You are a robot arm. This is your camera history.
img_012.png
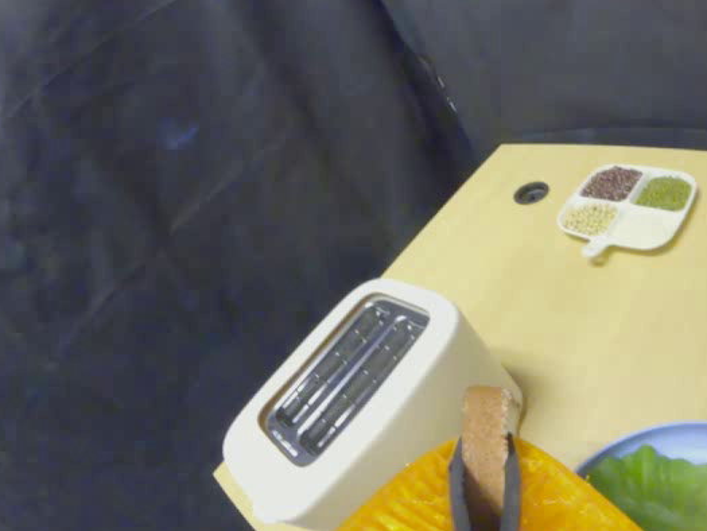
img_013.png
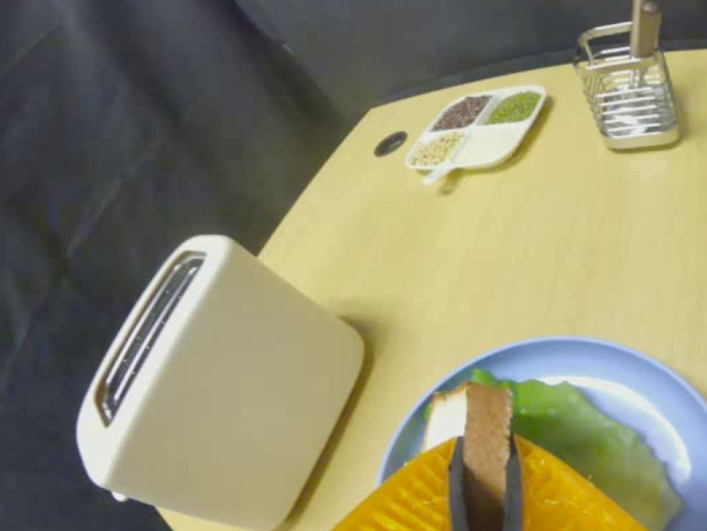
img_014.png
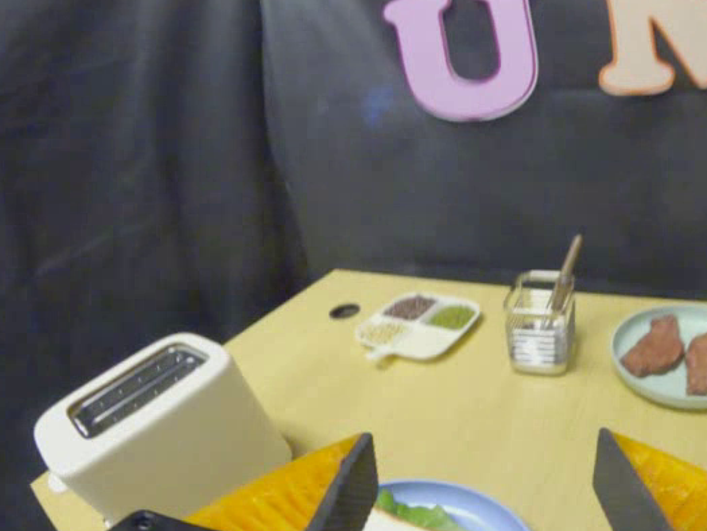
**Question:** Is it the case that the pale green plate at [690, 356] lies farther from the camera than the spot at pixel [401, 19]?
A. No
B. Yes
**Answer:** A

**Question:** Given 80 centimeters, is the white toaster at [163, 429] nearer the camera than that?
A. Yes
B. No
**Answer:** A

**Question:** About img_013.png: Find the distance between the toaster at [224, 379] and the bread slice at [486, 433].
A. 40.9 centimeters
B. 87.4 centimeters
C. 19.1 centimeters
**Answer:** C

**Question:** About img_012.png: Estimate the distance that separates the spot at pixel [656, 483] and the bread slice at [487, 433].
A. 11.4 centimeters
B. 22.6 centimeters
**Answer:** B

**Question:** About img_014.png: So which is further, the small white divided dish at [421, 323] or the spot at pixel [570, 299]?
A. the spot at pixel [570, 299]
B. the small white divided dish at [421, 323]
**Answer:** B

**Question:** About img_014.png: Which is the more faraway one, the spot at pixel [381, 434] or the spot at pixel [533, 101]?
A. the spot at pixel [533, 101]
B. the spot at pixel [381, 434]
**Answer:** A

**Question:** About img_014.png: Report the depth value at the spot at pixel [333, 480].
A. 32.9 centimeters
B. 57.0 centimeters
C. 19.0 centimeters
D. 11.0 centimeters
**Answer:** D

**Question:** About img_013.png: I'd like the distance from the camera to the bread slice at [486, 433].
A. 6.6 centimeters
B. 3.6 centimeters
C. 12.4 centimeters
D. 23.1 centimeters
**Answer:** C

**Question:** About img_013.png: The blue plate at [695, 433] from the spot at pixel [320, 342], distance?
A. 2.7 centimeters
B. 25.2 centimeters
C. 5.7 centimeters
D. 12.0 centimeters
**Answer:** B

